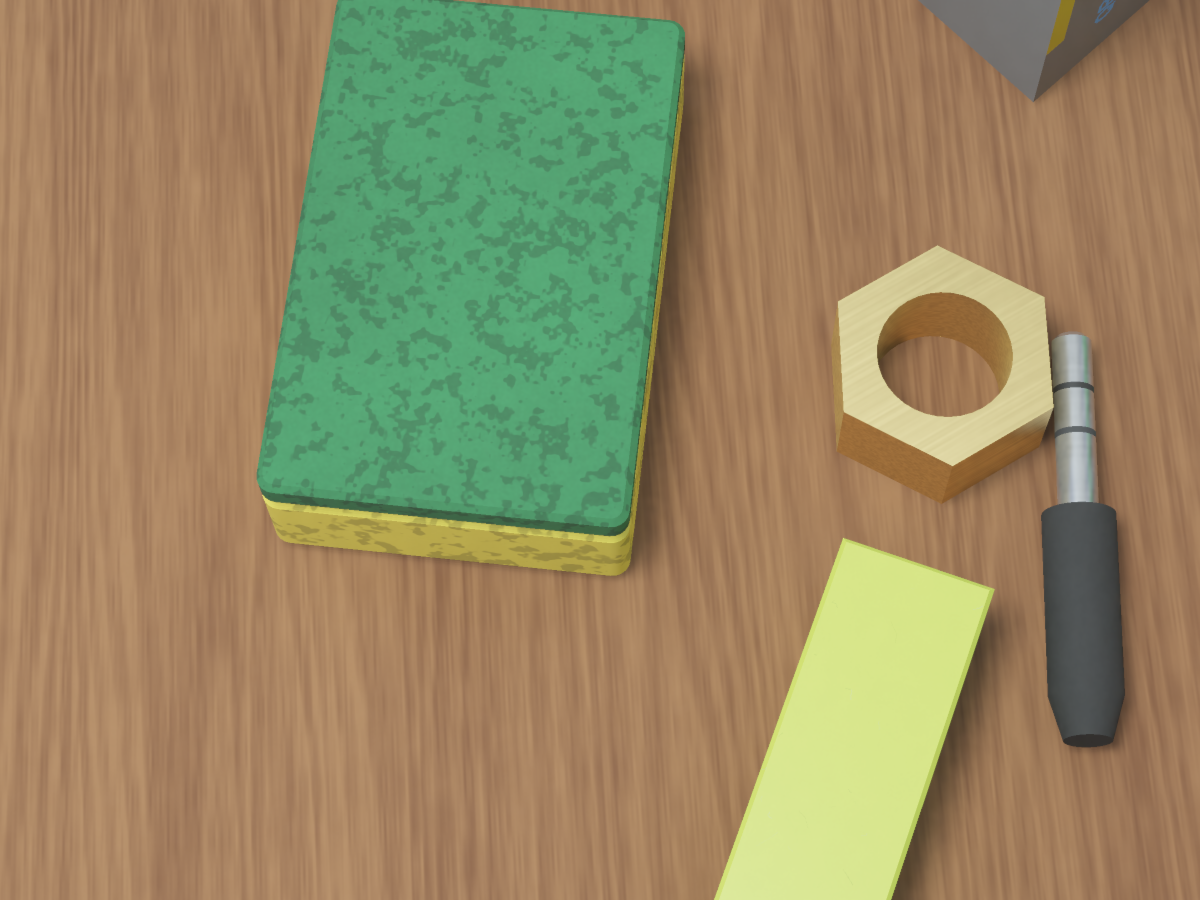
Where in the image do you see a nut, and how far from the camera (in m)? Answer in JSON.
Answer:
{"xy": [964, 317], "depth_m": 0.433}

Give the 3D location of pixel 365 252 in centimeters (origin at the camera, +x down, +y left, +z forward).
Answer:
(-3.0, 3.6, 42.1)

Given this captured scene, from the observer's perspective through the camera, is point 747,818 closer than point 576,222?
Yes

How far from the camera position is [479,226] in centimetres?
42.2

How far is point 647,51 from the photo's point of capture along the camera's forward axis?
43.3 centimetres

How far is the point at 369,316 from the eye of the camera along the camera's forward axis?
417 mm

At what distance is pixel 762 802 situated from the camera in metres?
0.395

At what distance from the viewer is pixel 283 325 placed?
1.369ft

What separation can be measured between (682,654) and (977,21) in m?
0.117

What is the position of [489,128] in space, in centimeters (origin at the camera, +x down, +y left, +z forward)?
(-5.0, 1.7, 42.8)

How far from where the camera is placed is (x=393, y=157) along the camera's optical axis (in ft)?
1.400

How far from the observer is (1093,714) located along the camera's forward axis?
40.8cm

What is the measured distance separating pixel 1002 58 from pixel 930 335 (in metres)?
0.050

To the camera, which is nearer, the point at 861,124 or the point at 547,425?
the point at 547,425

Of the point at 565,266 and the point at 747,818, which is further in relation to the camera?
the point at 565,266

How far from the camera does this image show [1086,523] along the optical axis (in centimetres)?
41.8

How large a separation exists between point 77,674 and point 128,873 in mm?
33

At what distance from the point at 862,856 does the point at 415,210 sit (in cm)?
12.0
